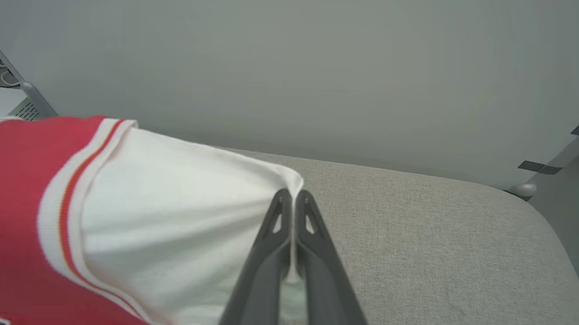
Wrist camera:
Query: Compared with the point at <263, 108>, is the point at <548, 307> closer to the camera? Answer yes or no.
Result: Yes
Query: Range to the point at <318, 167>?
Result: 0.387 m
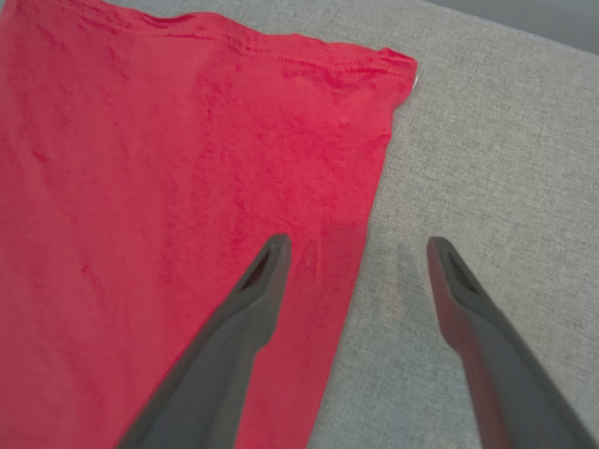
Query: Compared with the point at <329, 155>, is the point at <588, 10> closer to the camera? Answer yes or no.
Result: No
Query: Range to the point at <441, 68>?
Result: 0.191 m
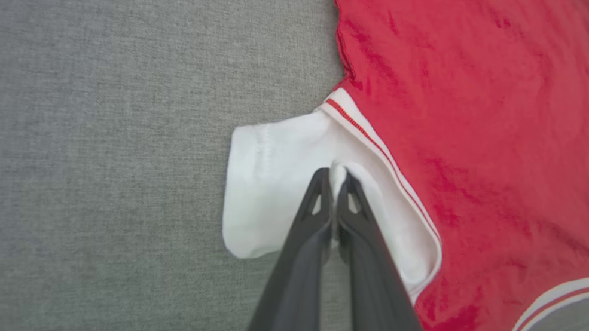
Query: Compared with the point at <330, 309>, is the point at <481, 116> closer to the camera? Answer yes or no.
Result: No
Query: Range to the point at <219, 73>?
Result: 0.150 m
